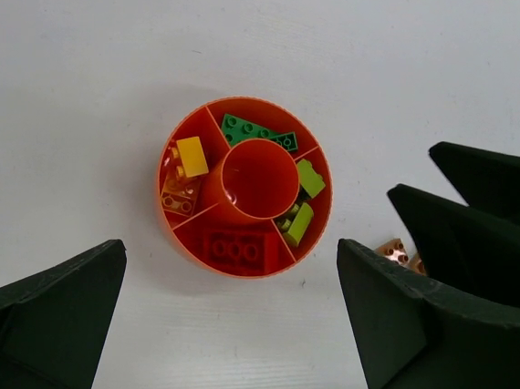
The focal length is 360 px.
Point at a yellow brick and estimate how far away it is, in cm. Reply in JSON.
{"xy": [190, 148], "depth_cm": 28.7}
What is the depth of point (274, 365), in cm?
36.9
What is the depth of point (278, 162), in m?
0.29
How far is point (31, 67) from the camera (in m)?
0.34
